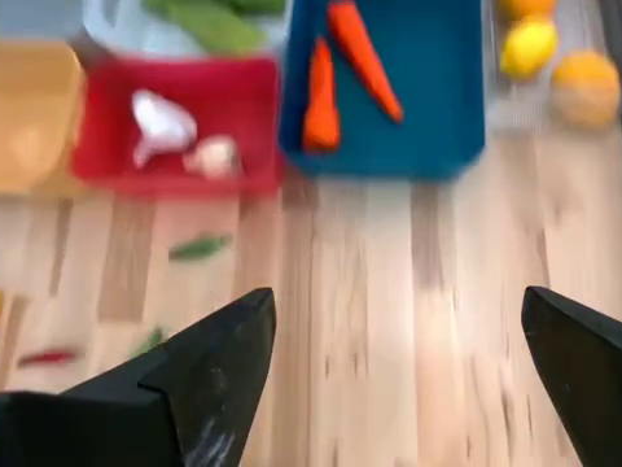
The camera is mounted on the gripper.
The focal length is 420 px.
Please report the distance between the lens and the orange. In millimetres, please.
The camera is 404 mm from the orange.

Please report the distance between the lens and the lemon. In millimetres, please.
The camera is 432 mm from the lemon.

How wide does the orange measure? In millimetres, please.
Around 64 mm across.

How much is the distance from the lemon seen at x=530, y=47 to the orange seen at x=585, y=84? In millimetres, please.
Best guess: 70 mm.

